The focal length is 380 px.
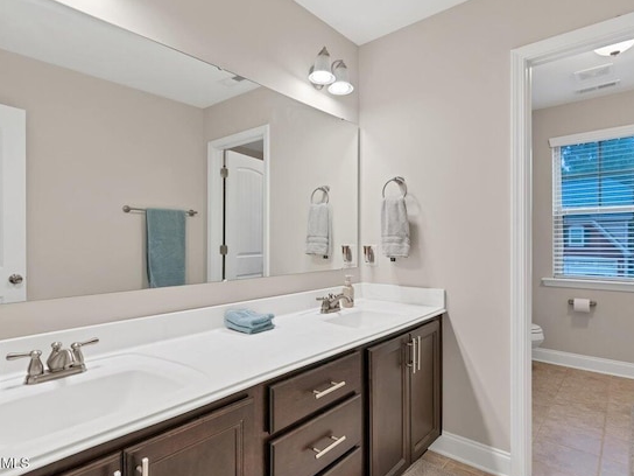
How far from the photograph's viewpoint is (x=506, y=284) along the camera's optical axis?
2.01 m

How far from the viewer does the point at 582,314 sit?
12.1ft

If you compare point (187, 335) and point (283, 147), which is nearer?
point (187, 335)

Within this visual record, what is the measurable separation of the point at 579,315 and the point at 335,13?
11.3ft

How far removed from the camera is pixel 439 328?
7.20ft

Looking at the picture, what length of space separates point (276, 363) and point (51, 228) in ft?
2.76

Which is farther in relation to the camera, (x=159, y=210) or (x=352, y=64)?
(x=352, y=64)

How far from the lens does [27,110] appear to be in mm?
1142

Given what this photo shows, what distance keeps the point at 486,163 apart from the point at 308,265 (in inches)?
43.3

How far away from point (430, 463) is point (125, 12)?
2.53 meters

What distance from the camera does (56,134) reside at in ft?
3.92

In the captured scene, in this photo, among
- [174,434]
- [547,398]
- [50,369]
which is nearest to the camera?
[174,434]

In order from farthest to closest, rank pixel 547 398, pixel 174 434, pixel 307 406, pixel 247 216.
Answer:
pixel 547 398
pixel 247 216
pixel 307 406
pixel 174 434

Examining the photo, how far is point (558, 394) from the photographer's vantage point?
3.08 m

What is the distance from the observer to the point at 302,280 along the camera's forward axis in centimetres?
215

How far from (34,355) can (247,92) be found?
4.46 feet

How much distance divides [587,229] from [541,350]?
1243 mm

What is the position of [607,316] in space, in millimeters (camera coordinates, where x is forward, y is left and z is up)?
(3577, -2592, -703)

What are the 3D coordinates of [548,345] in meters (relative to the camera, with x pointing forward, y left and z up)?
(3.88, -2.25, -1.05)

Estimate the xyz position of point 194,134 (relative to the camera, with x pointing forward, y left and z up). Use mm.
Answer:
(1597, 525, 439)

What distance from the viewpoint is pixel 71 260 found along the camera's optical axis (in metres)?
1.23

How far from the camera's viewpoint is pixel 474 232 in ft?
6.92

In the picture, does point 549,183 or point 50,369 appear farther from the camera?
point 549,183
